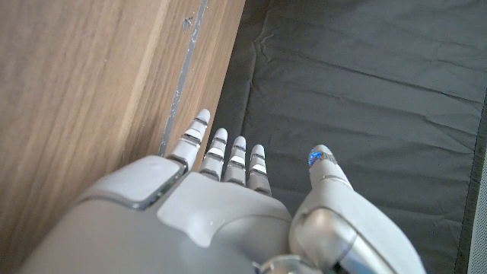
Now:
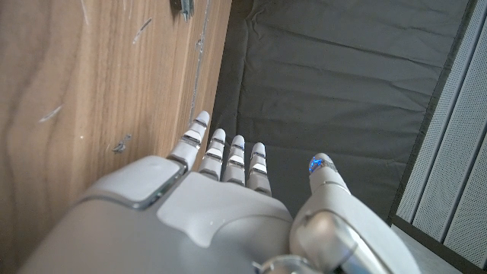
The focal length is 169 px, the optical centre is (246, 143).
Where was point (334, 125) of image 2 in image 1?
[361, 166]
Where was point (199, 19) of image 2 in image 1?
out of view
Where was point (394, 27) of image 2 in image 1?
[419, 58]
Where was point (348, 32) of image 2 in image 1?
[368, 60]
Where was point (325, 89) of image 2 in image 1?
[347, 121]
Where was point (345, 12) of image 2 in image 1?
[364, 41]
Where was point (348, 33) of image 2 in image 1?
[368, 61]
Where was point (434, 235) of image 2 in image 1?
out of view
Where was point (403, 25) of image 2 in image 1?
[429, 57]
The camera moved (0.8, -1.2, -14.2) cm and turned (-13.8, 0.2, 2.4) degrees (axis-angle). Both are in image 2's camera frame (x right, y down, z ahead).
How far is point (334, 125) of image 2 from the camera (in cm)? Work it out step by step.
Match in image 1: (361, 166)
Lens distortion: small
With the camera's turn undone = (361, 166) rotated by (13.8, -0.2, -2.4) degrees = (360, 120)
Shift in x = 360 - 334 = 26 px
Pixels from centre = 360 - 246 = 114 px
Depth = (focal length * move right - pixels from centre * move ahead) / shift = (169 * 0.8 - 114 * (-14.2)) / 26 = (135.2 - (-1618.8)) / 26 = 1754 / 26 = 67.5 cm
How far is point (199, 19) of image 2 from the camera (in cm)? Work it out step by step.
Match in image 1: out of view, so can't triangulate
Depth by eye ≈ 30.0 cm
